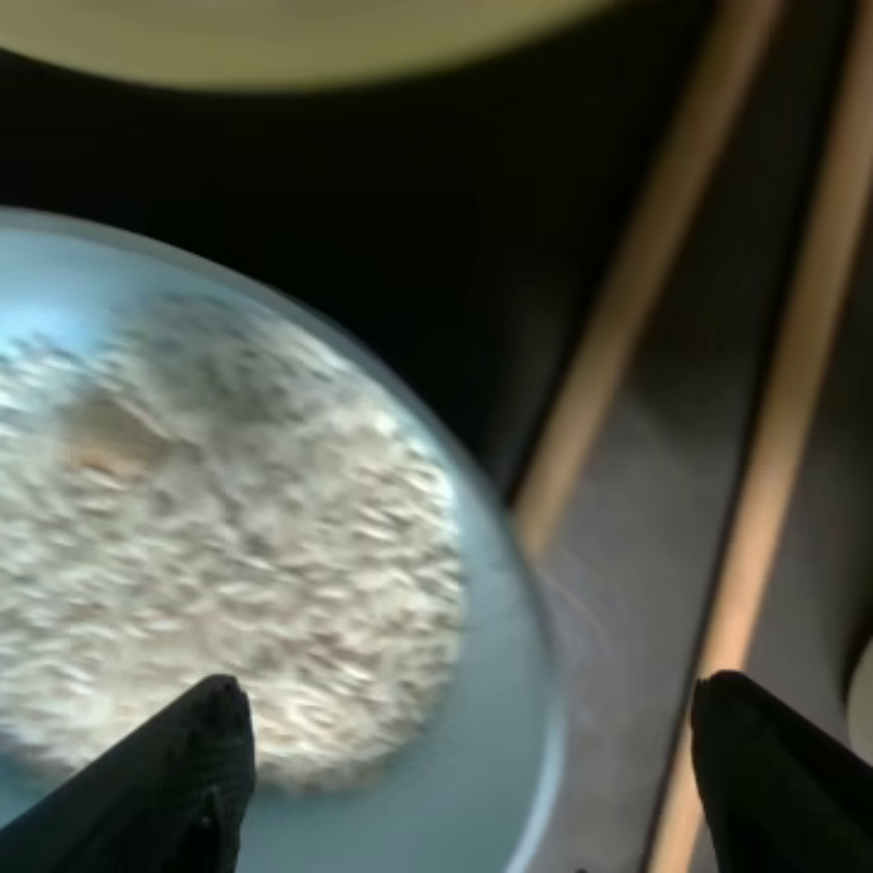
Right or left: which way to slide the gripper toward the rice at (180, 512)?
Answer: left
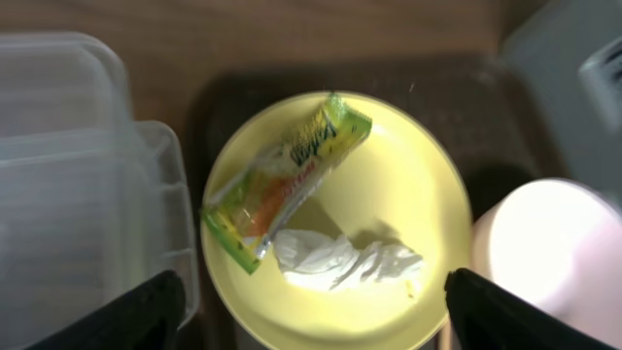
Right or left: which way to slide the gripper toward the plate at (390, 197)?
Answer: right
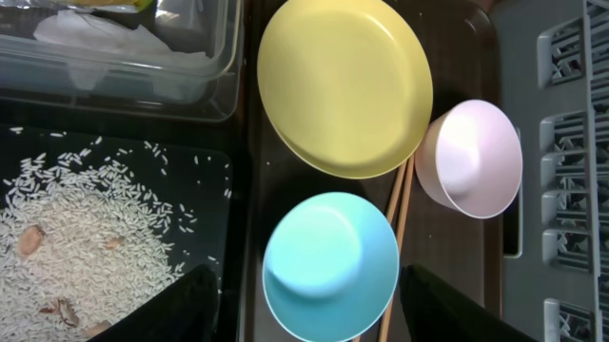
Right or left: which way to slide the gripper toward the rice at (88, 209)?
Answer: left
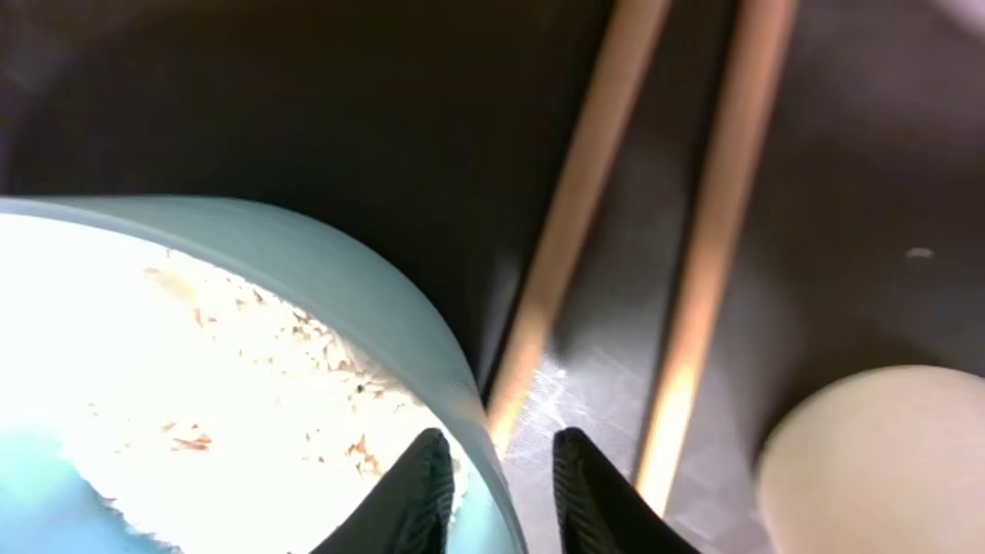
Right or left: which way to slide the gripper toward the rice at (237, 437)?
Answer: left
